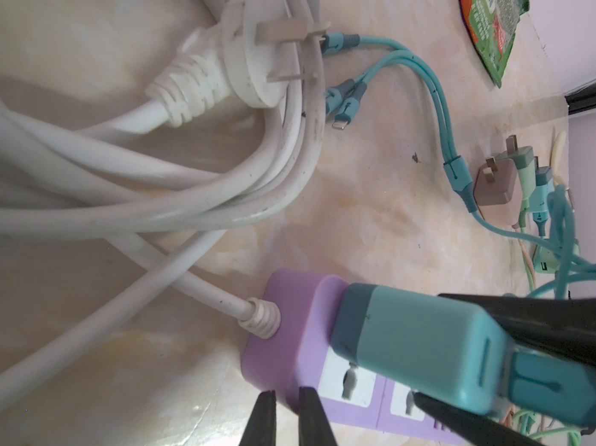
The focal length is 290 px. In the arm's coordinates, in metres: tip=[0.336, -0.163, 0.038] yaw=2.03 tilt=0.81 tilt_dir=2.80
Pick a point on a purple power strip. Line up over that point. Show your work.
Purple power strip: pixel (284, 361)
Where the gripper would land: (238, 379)
Error right in the image ≈ 0.004 m
Error up in the image ≈ 0.013 m
Image right, in the arm's axes = (cos(yaw), sin(yaw)) = (cos(2.03), sin(2.03)) = (-0.443, 0.896)
Image up, in the arm's axes = (-sin(yaw), cos(yaw)) = (-0.896, -0.443)
Move = error right × image right + error up × image up = 0.004 × (-0.443, 0.896) + 0.013 × (-0.896, -0.443) = (-0.013, -0.002) m
New position = tip + move = (0.336, -0.163) + (-0.013, -0.002) = (0.323, -0.165) m
Length of the move = √((-0.013)² + (-0.002)²) = 0.013 m
Already lined up (within 0.02 m)? 0.013 < 0.02, so yes
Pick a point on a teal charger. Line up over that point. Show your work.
Teal charger: pixel (432, 342)
Where the gripper would land: (238, 379)
Error right in the image ≈ 0.023 m
Error up in the image ≈ 0.024 m
Image right, in the arm's axes = (cos(yaw), sin(yaw)) = (cos(2.03), sin(2.03)) = (-0.443, 0.896)
Image up, in the arm's axes = (-sin(yaw), cos(yaw)) = (-0.896, -0.443)
Move = error right × image right + error up × image up = 0.023 × (-0.443, 0.896) + 0.024 × (-0.896, -0.443) = (-0.032, 0.010) m
New position = tip + move = (0.336, -0.163) + (-0.032, 0.010) = (0.304, -0.153) m
Length of the move = √((-0.032)² + 0.010²) = 0.034 m
Already lined up (within 0.02 m)? 0.034 ≥ 0.02, so no
